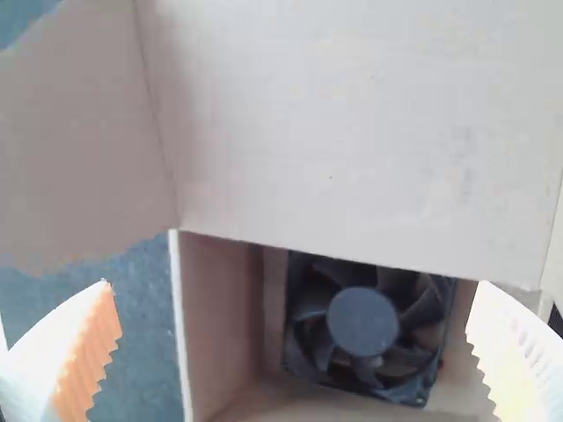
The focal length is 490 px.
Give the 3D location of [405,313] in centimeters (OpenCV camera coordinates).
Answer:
(6.2, 4.8, 24.5)

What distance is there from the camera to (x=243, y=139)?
0.568 feet

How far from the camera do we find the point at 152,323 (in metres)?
0.364

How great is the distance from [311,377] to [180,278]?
0.105 m

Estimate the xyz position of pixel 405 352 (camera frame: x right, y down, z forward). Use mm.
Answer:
(65, 74, 256)

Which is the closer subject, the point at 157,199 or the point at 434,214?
the point at 434,214

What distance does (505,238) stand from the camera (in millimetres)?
152

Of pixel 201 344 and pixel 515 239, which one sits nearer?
pixel 515 239

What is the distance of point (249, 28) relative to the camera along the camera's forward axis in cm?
15.2

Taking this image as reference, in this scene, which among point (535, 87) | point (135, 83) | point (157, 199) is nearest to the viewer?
point (535, 87)

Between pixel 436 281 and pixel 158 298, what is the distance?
21.3 cm

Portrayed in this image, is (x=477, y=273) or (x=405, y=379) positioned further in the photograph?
(x=405, y=379)

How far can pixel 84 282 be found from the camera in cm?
38.8

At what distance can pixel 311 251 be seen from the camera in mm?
184

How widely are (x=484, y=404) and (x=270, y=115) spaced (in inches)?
8.81

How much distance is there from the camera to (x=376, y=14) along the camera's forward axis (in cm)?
13.3

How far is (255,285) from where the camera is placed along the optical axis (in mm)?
295

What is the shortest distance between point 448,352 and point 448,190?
0.151m

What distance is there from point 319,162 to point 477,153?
0.055 metres

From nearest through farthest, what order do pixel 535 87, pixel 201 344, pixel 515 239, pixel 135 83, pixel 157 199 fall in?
pixel 535 87 → pixel 515 239 → pixel 135 83 → pixel 157 199 → pixel 201 344

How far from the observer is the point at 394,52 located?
138 mm

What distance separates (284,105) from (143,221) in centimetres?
7.8

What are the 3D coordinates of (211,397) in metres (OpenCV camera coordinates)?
(-0.042, 0.097, 0.249)
